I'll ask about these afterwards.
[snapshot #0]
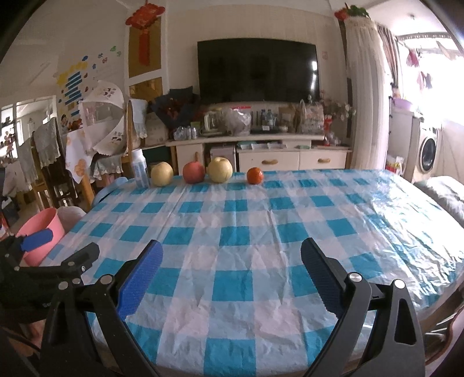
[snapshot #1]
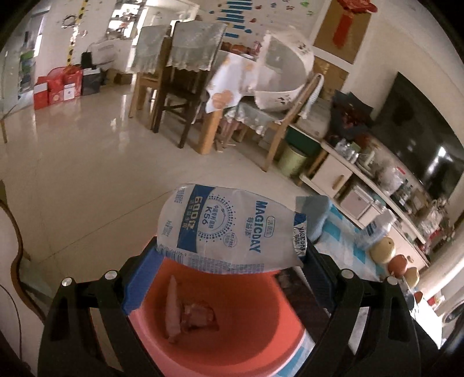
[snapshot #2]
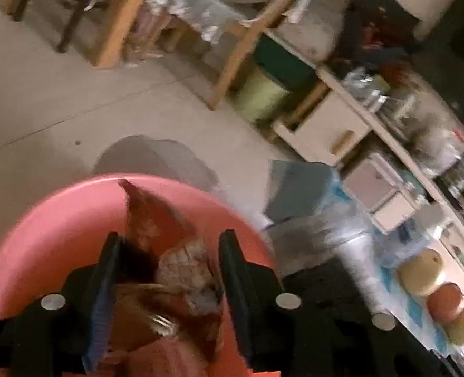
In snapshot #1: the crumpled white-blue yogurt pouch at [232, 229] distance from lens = 98 mm.
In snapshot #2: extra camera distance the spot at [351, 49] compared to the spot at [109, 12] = 272 mm.
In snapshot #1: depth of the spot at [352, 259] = 333 mm.
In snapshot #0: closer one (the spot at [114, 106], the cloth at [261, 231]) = The cloth at [261, 231].
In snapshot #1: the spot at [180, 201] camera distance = 109 mm.
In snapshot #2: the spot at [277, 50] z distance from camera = 1397 mm.
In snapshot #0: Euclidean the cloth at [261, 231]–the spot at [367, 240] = 221 mm.
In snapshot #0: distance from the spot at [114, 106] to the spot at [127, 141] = 353 mm.
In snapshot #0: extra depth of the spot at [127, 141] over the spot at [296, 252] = 1024 mm.
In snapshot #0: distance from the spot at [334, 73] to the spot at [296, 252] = 2064 mm.
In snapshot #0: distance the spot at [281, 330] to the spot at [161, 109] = 1718 mm.
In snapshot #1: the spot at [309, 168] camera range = 1366 mm.
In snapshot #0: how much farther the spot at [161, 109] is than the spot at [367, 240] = 1148 mm.
